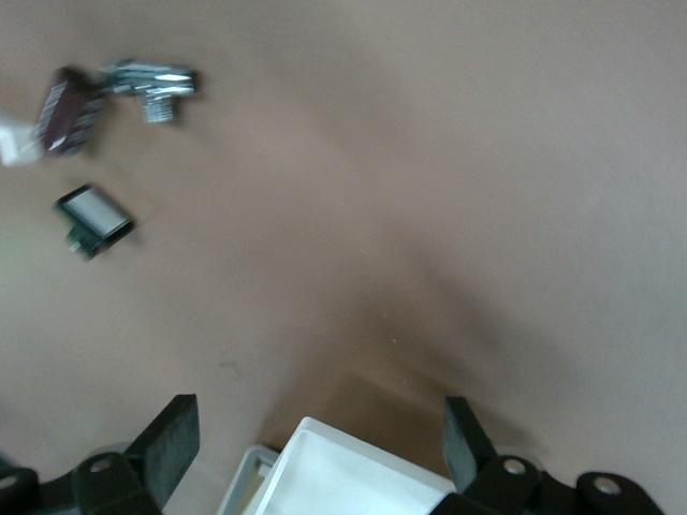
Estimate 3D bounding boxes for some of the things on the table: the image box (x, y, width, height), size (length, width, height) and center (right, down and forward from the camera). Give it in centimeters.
1. metal pipe tee fitting: [103, 59, 95, 64], [6.0, 3.7, 2.3], [-12.6, -11.2, 28.2] cm
2. dark brown packaged bar: [36, 67, 69, 89], [6.2, 3.2, 2.6], [-19.6, -10.5, 30.4] cm

